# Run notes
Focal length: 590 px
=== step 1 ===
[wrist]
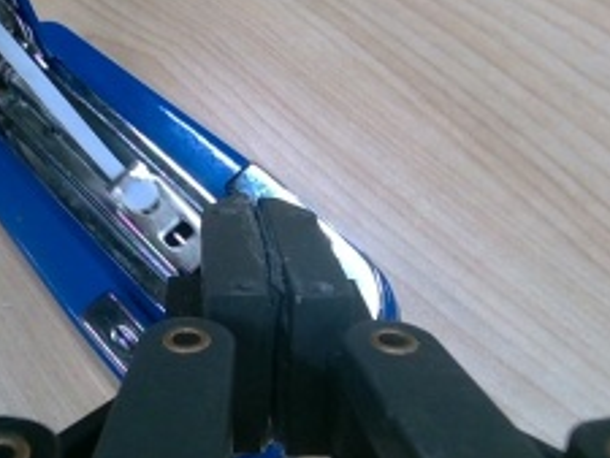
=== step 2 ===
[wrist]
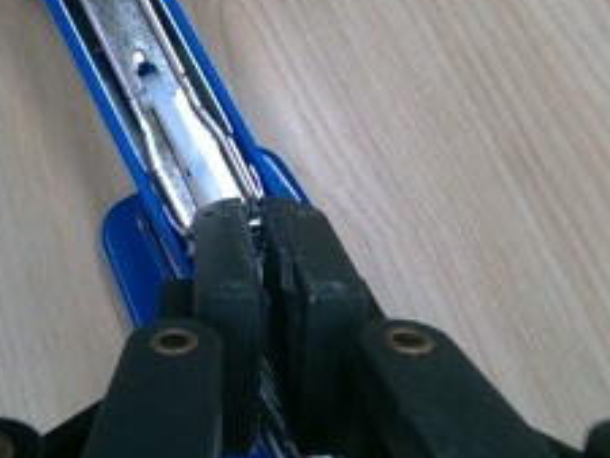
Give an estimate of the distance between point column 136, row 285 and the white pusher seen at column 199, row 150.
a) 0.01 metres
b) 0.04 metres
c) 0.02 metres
b
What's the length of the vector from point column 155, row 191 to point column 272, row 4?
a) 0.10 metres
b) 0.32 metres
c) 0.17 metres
a
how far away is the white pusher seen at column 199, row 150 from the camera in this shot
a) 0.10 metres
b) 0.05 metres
a
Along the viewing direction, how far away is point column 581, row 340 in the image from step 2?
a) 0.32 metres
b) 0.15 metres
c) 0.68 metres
b
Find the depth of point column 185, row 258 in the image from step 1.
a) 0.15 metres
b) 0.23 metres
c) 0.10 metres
c
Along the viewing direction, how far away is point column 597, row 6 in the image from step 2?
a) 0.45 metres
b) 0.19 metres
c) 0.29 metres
b
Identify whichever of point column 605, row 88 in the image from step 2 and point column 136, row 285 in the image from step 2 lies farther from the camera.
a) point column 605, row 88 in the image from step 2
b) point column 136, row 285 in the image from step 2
a
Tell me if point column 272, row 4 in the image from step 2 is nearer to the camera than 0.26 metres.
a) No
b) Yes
b
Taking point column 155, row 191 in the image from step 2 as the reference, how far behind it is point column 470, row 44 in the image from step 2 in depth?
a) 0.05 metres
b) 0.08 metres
b
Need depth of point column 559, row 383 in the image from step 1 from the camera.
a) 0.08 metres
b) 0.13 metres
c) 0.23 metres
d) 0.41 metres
b
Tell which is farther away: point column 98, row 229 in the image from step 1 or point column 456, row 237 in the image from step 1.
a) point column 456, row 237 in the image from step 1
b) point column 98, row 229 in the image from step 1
a
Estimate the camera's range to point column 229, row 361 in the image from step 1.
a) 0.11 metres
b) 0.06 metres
b
